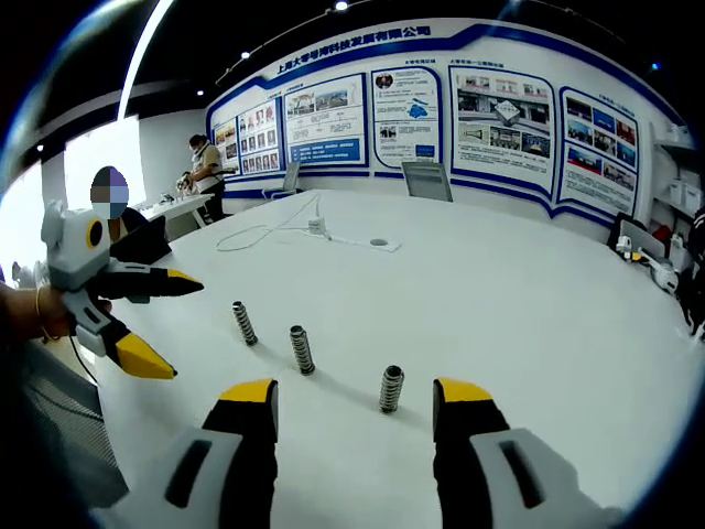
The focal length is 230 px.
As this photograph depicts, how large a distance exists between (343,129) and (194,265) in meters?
2.273

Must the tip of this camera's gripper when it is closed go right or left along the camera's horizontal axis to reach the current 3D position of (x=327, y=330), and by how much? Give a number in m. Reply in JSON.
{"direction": "left", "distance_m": 0.039}

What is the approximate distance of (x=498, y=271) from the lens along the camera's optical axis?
38.6cm

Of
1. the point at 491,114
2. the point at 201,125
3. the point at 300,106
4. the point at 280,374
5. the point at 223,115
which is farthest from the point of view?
the point at 201,125

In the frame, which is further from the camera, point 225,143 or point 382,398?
point 225,143

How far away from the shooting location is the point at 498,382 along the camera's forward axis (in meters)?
0.186

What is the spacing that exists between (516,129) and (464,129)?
475 millimetres

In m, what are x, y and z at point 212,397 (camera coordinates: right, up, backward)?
(-0.148, -0.127, -0.178)

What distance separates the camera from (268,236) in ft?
1.935

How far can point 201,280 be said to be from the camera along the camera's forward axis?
15.29 inches

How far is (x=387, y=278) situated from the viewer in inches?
14.93

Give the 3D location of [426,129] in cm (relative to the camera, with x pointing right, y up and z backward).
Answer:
(63.4, 129.5, -173.6)

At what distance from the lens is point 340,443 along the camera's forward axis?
0.150m

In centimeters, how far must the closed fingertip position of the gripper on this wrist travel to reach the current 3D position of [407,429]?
8.6

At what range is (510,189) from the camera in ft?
5.245

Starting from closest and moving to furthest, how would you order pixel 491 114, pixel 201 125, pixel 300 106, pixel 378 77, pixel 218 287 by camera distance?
pixel 218 287 → pixel 491 114 → pixel 378 77 → pixel 300 106 → pixel 201 125

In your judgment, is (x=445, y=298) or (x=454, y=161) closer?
(x=445, y=298)

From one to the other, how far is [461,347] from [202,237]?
779 millimetres

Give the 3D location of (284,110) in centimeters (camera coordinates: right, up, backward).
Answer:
(-92.2, 208.1, -233.9)

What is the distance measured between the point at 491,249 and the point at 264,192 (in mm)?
3157

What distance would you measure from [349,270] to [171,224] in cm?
288.4

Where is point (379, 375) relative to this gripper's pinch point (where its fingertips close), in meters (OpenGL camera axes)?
(0.019, -0.040, -0.089)

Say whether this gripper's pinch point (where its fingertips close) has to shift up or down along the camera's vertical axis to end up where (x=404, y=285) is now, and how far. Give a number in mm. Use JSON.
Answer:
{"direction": "up", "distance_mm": 41}

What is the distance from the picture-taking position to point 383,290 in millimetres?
349

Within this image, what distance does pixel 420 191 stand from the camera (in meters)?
1.362

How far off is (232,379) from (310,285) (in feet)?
0.642

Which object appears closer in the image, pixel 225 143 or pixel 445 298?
pixel 445 298
